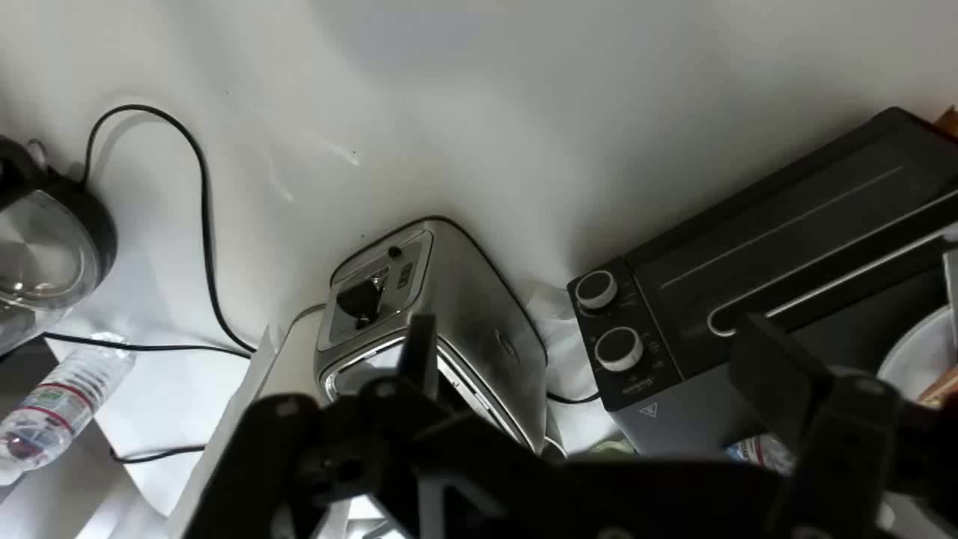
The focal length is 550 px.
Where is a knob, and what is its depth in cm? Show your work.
Location: (620, 346)
Edge pixels: (597, 360), (640, 339)
Size in the image = √((640 − 597)² + (360 − 339)²) = 48 px
Physical size ≈ 4.4 cm
Depth = focal length × physical size / size in the image = 550 × 4.4 / 48 = 50.4 cm
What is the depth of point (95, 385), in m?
0.669
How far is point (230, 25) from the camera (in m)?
0.513
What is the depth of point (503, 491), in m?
0.080
